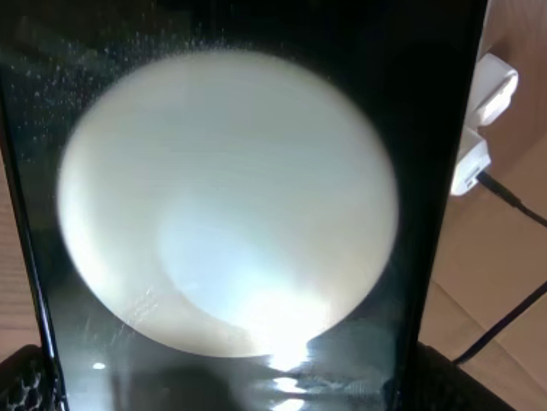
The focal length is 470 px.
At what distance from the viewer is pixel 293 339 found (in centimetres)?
8.8

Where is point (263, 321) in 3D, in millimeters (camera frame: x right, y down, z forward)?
(-2, 21, 86)

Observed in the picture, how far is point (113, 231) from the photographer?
77 millimetres

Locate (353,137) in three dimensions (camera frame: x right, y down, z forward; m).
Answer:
(0.012, -0.010, 0.073)

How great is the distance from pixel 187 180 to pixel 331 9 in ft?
0.106

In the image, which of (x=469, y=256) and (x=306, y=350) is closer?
(x=306, y=350)

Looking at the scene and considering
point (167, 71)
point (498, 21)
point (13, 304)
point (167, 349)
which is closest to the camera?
point (167, 71)

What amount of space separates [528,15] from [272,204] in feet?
1.316

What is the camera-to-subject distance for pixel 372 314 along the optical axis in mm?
88

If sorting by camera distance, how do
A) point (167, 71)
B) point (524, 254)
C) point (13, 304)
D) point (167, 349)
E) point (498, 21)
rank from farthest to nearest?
point (524, 254), point (498, 21), point (13, 304), point (167, 349), point (167, 71)

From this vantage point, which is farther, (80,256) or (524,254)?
(524,254)

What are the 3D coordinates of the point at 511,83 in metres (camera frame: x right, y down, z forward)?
(0.186, -0.096, 0.386)

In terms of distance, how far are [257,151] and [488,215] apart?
0.772 m

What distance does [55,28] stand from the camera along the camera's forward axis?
6.4 cm

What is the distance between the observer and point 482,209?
774mm

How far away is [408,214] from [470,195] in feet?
2.379

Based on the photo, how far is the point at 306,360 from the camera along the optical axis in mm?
91

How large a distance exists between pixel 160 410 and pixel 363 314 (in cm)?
4.6

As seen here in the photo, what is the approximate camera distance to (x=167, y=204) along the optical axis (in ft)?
0.246

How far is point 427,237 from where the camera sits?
0.269 ft

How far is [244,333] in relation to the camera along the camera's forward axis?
0.087 meters

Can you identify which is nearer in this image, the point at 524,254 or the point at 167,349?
the point at 167,349
